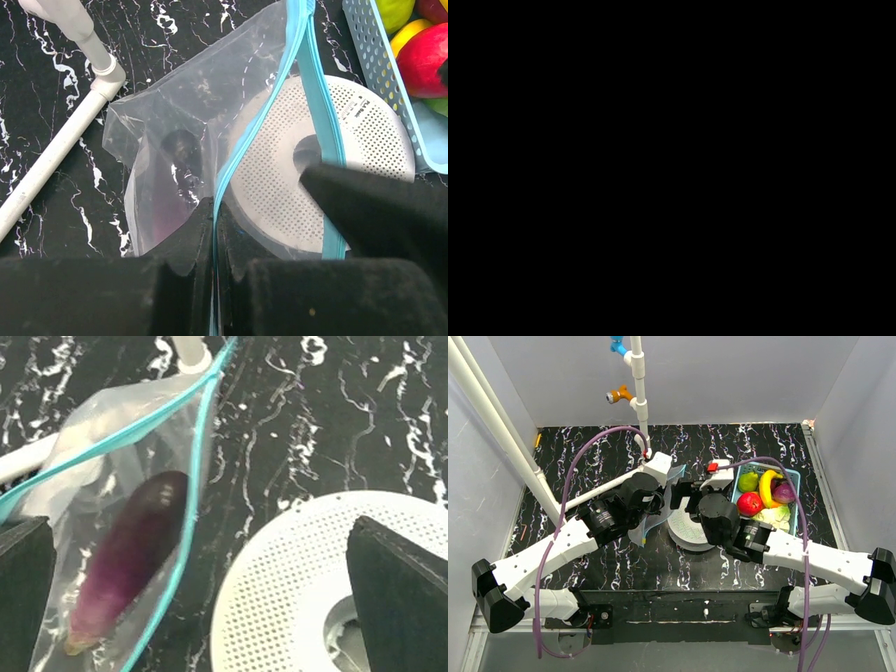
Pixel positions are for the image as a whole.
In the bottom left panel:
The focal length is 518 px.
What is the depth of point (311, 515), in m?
0.36
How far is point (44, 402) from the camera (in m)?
0.59
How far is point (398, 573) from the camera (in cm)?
10.9
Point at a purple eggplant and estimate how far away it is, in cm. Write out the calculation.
Position in the image: (129, 554)
Opposite edges: (99, 544), (150, 578)
Size in the image = sqrt((150 - 99)^2 + (578 - 544)^2) = 61 px
Actual size: about 2.0 cm
Distance from the camera = focal length * actual size / size in the image = 518 * 2.0 / 61 = 17.0 cm
